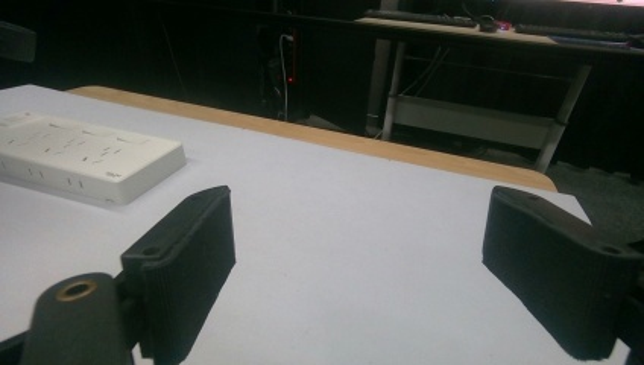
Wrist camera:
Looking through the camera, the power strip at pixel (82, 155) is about 31 centimetres away.
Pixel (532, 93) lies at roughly 185 centimetres from the camera.
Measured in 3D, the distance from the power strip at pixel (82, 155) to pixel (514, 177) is 49 centimetres.
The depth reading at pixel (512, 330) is 20 centimetres.
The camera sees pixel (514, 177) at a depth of 42 centimetres.
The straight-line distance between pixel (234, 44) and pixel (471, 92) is 138 centimetres.
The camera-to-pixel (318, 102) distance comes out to 226 centimetres.
